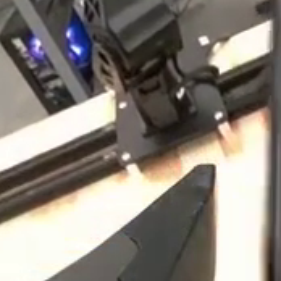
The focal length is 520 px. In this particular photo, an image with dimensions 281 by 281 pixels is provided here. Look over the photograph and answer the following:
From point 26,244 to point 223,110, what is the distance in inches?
9.77

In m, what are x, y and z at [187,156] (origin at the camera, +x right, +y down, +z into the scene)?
(0.053, 0.016, 0.564)

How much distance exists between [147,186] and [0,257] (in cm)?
16.8

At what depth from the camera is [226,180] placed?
50.6cm

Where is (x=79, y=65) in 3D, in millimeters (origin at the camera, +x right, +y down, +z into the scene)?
(-231, -300, 2115)

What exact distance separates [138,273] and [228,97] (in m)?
0.525

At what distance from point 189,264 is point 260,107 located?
0.512 m

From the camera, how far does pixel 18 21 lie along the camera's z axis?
2.438 meters

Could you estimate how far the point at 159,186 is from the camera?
1.802 feet

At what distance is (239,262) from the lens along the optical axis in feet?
1.394

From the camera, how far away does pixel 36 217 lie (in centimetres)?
60.5

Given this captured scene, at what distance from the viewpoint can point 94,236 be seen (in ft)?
1.759

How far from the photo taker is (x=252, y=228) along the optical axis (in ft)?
1.467

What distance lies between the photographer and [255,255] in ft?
1.387

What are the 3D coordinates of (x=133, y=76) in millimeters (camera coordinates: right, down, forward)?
(-6, -65, 530)

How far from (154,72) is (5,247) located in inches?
9.60

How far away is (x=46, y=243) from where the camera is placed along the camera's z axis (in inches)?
22.15

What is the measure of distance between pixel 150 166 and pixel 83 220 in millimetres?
89
